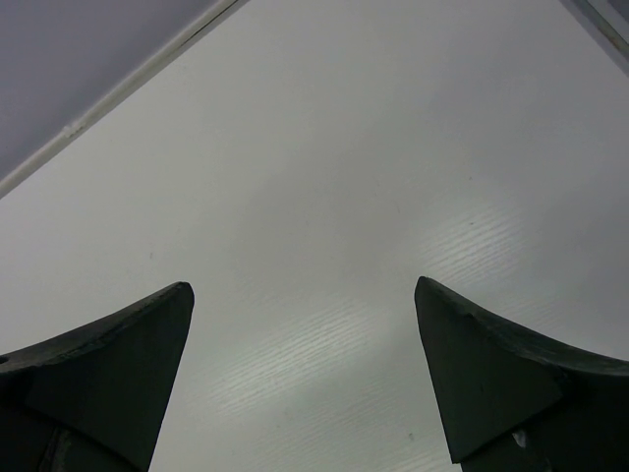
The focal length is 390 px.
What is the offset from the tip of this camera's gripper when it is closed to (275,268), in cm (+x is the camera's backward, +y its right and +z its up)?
(-21.9, -3.3, -0.9)

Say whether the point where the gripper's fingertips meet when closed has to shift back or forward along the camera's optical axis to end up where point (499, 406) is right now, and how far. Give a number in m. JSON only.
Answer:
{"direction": "back", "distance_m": 0.067}

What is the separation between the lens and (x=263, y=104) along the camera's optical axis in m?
0.399

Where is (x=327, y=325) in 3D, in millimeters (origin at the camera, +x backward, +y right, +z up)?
(-345, 10, -77)

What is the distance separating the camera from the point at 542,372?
67mm

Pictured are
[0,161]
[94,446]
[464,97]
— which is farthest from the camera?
[0,161]

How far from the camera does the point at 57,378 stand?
0.072 m

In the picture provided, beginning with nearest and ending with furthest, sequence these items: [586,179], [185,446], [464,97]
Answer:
[586,179], [464,97], [185,446]

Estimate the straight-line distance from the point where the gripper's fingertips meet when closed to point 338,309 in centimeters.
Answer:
20.0

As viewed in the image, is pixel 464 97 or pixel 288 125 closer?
pixel 464 97

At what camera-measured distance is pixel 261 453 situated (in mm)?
347

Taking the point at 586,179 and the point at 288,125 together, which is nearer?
the point at 586,179

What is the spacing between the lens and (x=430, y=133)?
340 millimetres

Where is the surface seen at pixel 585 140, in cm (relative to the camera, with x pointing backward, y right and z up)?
(-30.0, 21.0, 7.7)

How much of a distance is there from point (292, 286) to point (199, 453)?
184mm

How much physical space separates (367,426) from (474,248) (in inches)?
6.76

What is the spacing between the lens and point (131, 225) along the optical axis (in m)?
0.432

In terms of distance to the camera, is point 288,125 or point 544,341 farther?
point 288,125

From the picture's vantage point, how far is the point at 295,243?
36.6cm

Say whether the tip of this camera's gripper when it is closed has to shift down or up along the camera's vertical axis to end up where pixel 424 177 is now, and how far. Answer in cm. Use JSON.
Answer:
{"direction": "up", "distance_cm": 7.2}

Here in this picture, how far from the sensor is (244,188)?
39.2cm

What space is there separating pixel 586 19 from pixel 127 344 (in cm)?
40.2

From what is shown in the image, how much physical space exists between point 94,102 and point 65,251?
183 mm

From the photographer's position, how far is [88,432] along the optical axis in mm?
82

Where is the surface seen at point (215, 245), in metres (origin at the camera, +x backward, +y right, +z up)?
(-0.393, -0.102, -0.007)

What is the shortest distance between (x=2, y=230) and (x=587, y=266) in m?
0.648

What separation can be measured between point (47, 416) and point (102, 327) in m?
0.030
